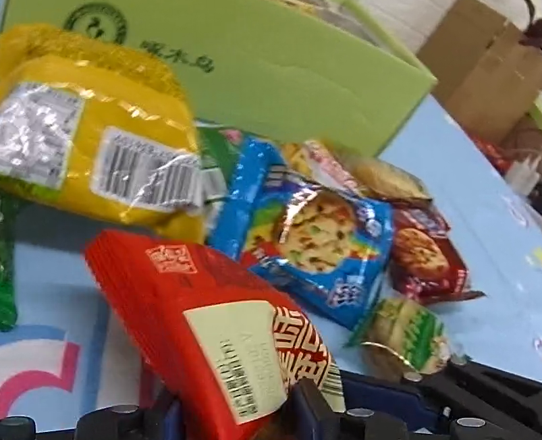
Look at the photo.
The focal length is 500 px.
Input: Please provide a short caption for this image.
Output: Assorted packaged snacks lie on a table beside a box, with a black gripper in the foreground.
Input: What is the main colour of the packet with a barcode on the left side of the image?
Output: Yellow
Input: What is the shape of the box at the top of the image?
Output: Rectangular
Input: Estimate, in the real 3D scene, the distance from the crinkly red foil snack packet at (217, 322) to the spot at pixel (378, 101).
Output: The distance is about 254 mm.
Input: the depth at the crinkly red foil snack packet at (217, 322)?
Output: It's roughly 132 mm from the lens.
